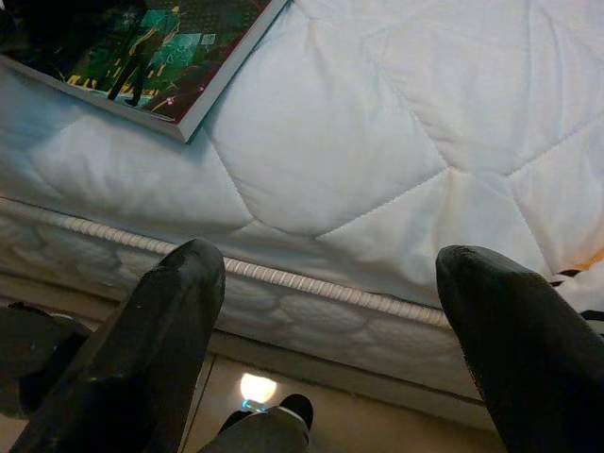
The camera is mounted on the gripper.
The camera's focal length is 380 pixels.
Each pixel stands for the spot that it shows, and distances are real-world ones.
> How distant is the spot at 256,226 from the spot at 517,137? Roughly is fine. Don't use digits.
six inches
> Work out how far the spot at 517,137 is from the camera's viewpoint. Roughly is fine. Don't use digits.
eight inches
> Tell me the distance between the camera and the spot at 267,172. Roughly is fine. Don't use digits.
eight inches
